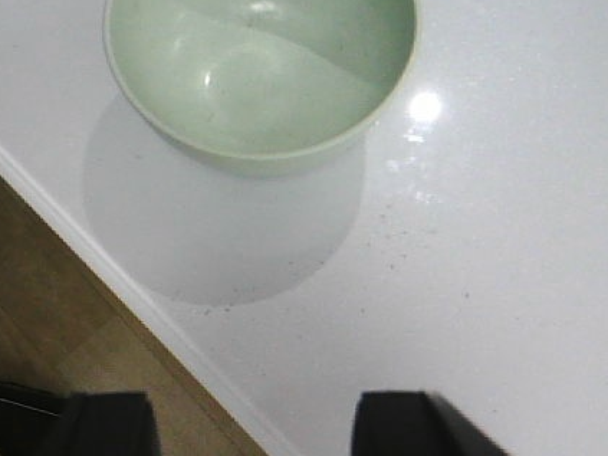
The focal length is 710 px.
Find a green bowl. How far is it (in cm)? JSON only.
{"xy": [260, 40], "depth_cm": 36.4}
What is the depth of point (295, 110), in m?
0.352
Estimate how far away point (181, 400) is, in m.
1.195
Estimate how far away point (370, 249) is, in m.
0.329
